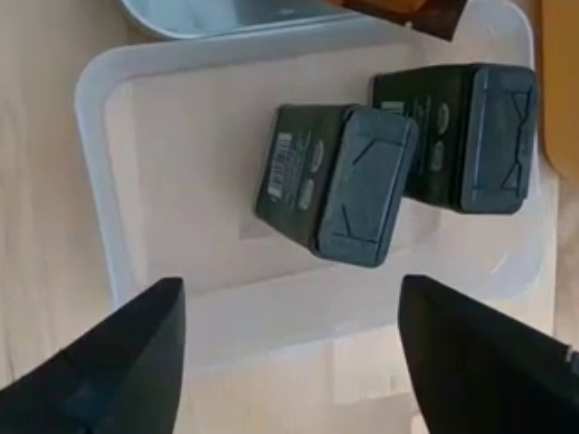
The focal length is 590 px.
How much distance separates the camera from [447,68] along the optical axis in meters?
0.244

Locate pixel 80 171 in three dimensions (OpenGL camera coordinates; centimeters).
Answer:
(-9.7, 2.1, -26.6)

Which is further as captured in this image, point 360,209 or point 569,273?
point 569,273

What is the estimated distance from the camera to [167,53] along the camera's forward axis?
0.268 metres

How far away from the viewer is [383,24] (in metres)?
0.299

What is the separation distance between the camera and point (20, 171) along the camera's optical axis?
25.7 cm

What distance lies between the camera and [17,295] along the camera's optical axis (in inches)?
10.48

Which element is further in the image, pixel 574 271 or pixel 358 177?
pixel 574 271

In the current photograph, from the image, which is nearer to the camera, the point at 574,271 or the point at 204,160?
the point at 204,160

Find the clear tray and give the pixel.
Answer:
(146,189)

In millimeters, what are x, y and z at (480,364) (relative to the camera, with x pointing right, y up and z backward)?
(25, -19, -81)

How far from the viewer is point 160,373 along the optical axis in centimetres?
8.2

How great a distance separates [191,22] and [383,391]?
223 millimetres

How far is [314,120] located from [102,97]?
0.328 feet

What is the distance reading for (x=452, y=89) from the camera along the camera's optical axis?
0.779 feet

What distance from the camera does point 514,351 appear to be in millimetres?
77

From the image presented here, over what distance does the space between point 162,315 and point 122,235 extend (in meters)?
0.201

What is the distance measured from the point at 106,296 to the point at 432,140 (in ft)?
0.547
